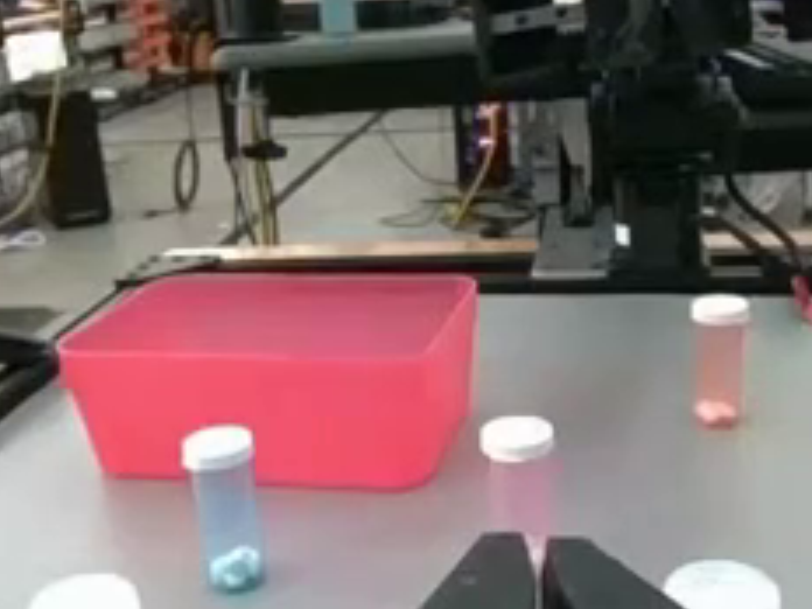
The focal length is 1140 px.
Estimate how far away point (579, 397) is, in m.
0.711
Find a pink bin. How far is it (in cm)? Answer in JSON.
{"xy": [309, 390], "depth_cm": 60.0}
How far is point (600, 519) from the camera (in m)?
0.583
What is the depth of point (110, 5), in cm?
433.4
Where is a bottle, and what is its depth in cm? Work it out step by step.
Position in the image: (232, 551)
Endpoints: (215, 427), (233, 591)
Span in pixels = sqrt((233 - 215)^2 + (591 - 427)^2) = 165 px
Real span ≈ 7.7 cm
Distance from the camera = focal length * real span / span in pixels = 1140 * 7.7 / 165 = 53.2 cm
